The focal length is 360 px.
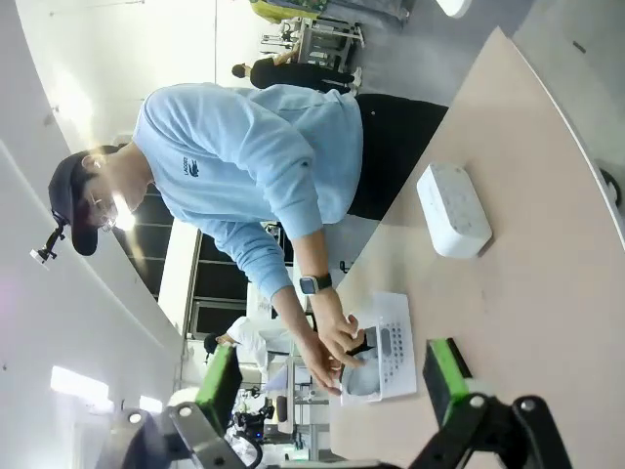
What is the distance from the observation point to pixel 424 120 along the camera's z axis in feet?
2.577

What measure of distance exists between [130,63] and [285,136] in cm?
404.5

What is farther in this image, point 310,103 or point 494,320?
point 310,103

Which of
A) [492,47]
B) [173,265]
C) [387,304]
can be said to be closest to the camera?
[492,47]

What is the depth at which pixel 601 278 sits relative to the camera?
25.0 cm

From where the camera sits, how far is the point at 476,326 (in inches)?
19.64

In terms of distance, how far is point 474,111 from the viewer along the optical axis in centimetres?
51.3

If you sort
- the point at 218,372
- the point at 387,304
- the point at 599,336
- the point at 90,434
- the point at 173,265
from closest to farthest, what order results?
the point at 218,372 → the point at 599,336 → the point at 387,304 → the point at 90,434 → the point at 173,265

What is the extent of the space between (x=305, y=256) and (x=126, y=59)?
412.6 cm

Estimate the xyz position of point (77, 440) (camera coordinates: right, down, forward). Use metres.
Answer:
(-1.841, 1.564, 2.134)

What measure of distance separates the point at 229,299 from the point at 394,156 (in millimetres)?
4743

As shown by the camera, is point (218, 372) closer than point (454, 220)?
Yes

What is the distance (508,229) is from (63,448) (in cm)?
303.0

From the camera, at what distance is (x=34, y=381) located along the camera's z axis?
1.940 m

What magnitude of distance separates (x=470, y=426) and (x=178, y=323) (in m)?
5.456

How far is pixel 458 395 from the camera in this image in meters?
0.105

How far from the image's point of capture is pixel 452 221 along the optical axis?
43.2cm

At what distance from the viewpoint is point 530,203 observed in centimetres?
37.2

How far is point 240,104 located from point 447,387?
2.166ft

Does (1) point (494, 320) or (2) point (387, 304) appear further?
(2) point (387, 304)

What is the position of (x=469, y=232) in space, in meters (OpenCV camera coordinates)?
(0.212, -0.017, 0.433)

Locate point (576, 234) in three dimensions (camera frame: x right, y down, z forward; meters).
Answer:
(0.274, -0.012, 0.289)

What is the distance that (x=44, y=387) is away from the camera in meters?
2.020
